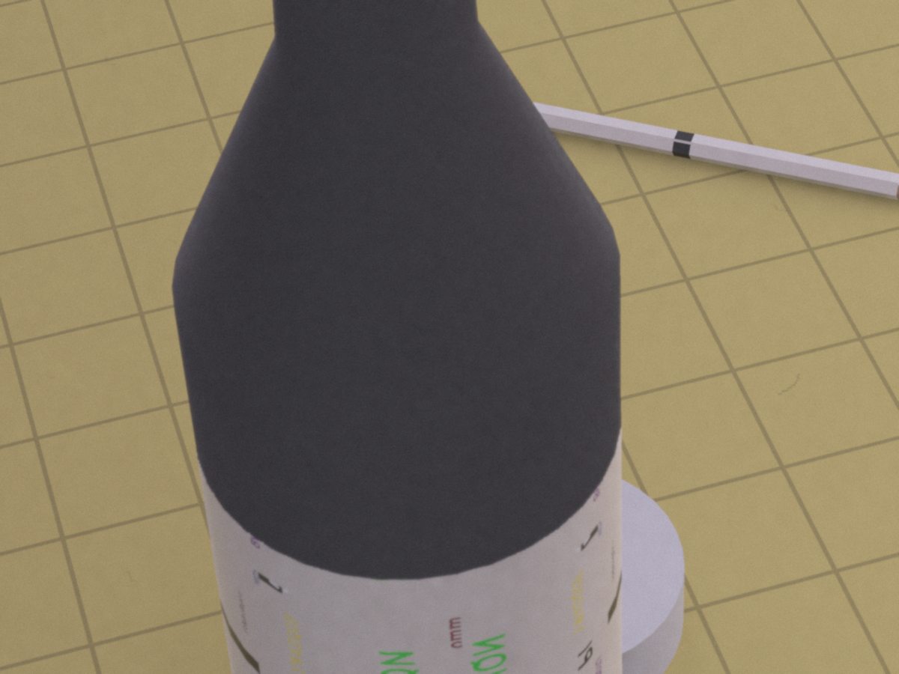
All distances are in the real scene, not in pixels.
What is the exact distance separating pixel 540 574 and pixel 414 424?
0.051m

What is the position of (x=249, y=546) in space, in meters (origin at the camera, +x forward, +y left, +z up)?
(0.498, 0.035, -0.036)

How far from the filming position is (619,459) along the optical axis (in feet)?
1.681

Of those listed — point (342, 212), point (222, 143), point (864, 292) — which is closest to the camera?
point (342, 212)

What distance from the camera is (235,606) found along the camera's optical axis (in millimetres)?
520

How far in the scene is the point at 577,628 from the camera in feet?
1.698

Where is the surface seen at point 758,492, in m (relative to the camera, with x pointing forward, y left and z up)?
(0.695, -0.074, -0.037)

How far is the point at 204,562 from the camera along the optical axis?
0.687 m

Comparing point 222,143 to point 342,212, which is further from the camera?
point 222,143

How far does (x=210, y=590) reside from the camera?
681 millimetres

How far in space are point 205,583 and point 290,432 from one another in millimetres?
223

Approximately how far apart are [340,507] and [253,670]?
0.217 ft

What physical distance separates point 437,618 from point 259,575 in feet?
0.107

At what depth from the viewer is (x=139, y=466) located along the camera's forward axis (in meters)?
0.709

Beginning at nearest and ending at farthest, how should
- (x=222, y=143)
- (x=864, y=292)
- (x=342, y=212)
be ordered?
(x=342, y=212) → (x=864, y=292) → (x=222, y=143)

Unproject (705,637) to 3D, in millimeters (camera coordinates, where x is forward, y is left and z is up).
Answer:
(664, -59, -69)

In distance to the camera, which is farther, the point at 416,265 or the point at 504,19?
the point at 504,19

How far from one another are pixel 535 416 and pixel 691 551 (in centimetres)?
22.2

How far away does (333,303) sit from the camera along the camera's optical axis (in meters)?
0.453

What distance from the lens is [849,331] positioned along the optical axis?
0.731 metres

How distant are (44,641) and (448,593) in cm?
20.7

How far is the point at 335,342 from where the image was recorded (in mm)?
456
